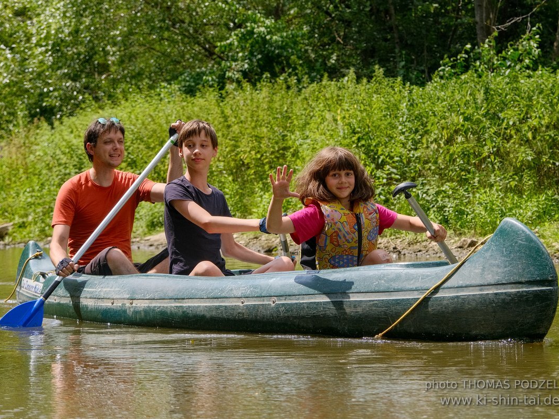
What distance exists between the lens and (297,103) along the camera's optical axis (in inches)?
901

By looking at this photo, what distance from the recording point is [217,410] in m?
5.74

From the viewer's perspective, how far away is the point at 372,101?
66.0ft

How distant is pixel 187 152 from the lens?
31.2 feet

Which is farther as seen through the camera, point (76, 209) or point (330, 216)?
point (76, 209)

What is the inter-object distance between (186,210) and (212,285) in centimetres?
51

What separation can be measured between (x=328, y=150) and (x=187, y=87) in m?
23.6

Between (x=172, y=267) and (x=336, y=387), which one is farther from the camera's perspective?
(x=172, y=267)

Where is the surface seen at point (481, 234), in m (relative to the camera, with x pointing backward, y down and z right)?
(-17.20, 0.25, 2.04)

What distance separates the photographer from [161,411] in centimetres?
570

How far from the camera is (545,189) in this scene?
1801 centimetres

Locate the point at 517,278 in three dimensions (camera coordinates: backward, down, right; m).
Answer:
(-7.66, 0.31, 1.07)

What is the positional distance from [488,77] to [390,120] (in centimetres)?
138

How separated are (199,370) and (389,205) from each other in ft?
39.8

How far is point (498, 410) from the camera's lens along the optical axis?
220 inches

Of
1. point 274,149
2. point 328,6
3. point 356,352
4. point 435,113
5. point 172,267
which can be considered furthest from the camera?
point 328,6

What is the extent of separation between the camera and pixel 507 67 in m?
20.6

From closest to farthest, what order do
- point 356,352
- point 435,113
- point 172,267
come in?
point 356,352 < point 172,267 < point 435,113

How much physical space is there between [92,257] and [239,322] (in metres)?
2.10

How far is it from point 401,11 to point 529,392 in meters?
24.9

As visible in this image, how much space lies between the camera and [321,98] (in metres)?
21.9

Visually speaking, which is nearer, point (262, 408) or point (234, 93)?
point (262, 408)

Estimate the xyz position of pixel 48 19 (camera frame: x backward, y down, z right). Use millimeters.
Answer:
(-34515, -3853, -4683)
